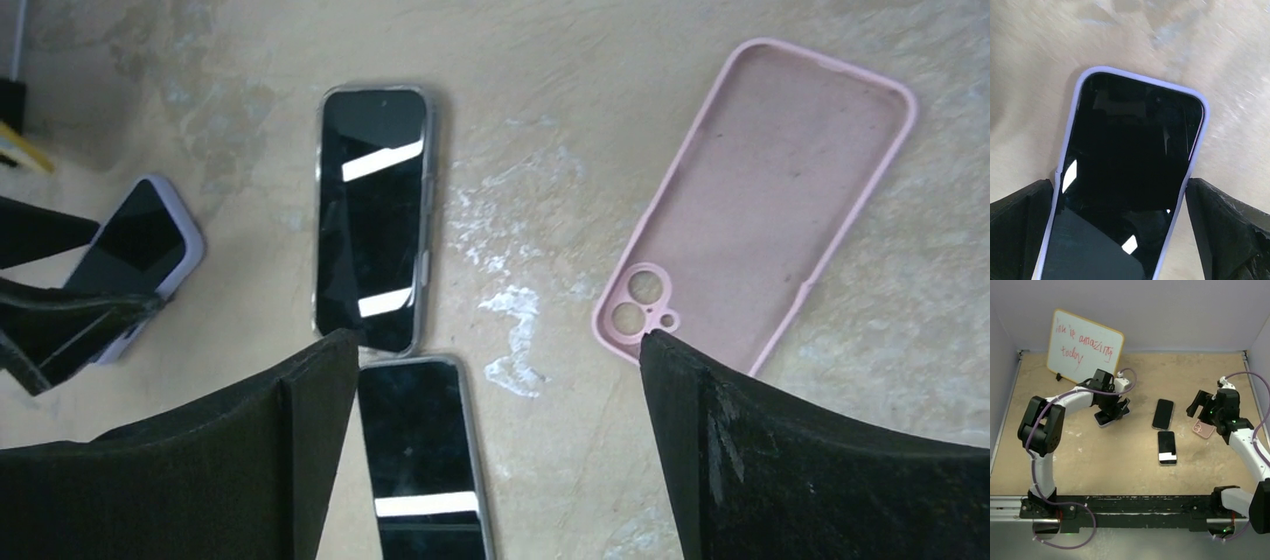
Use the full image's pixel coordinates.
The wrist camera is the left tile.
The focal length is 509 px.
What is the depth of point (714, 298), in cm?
23.4
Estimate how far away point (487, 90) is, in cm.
26.6
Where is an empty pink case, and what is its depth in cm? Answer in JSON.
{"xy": [758, 203], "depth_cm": 22.4}
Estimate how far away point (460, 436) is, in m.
0.279
